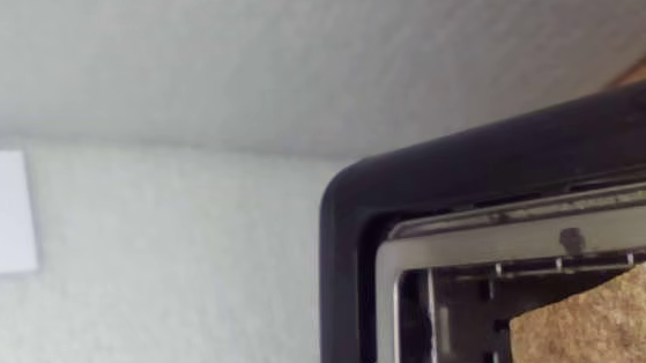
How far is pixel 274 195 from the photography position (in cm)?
54.8

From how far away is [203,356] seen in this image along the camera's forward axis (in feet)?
1.54

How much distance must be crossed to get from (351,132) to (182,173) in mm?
115

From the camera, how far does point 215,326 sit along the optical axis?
19.01 inches

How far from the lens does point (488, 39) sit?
516mm

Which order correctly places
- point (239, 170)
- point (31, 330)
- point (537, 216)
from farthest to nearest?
point (239, 170), point (31, 330), point (537, 216)

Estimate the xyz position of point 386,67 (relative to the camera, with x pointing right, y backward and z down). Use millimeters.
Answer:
(37, -514, -67)

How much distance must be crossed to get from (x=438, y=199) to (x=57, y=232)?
0.23 metres

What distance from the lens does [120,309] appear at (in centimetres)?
46.1

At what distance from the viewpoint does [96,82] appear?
461 millimetres

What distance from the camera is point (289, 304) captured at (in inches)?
20.25

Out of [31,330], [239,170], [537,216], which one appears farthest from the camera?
[239,170]

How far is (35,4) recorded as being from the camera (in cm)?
40.4

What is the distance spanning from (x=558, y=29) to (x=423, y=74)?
0.08m

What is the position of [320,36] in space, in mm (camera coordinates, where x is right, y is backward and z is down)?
(-1, -474, -78)

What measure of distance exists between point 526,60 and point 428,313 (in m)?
0.24

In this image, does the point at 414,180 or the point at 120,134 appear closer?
the point at 414,180

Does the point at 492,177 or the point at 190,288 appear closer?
the point at 492,177

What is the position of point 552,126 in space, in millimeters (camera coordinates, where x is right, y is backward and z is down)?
(83, -314, -20)

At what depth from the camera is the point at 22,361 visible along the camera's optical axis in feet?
1.39

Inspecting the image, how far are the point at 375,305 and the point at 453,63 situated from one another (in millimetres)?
200

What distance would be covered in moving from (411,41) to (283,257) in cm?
14.9
